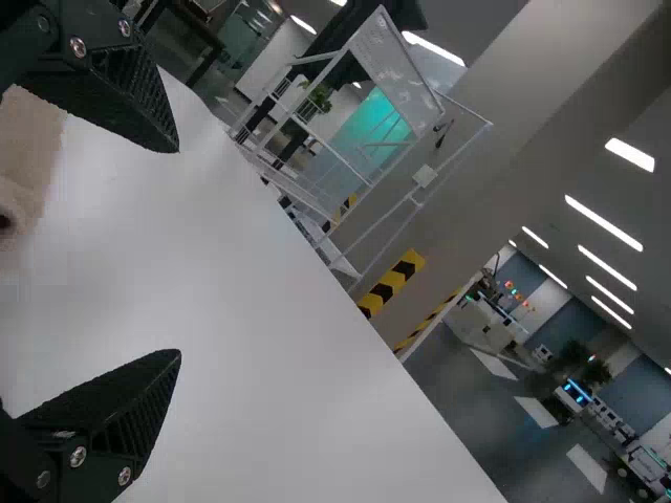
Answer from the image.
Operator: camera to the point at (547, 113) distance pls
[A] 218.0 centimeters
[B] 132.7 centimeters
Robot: A
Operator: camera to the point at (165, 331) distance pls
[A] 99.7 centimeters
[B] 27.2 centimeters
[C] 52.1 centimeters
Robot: B
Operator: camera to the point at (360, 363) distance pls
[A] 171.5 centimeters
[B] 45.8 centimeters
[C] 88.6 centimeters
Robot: B
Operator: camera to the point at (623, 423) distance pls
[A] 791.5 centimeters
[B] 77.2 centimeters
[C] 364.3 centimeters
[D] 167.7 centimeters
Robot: A
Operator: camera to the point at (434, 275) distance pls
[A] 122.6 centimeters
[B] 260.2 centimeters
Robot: B
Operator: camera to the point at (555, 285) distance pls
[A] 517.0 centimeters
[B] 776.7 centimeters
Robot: B
